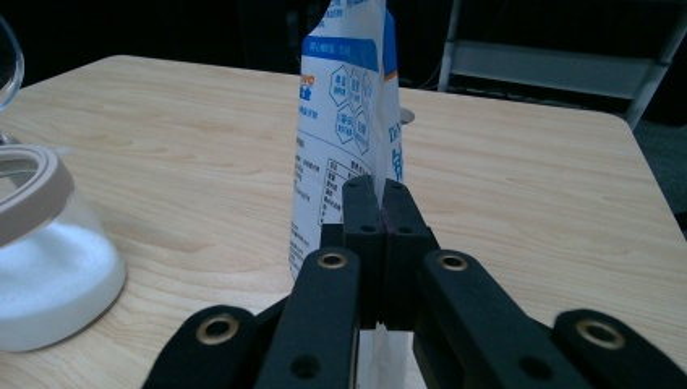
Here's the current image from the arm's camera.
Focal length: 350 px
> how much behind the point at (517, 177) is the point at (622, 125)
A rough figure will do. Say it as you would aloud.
Sixty-six millimetres
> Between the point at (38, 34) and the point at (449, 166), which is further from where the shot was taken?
The point at (38, 34)
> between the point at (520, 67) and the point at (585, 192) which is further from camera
The point at (520, 67)
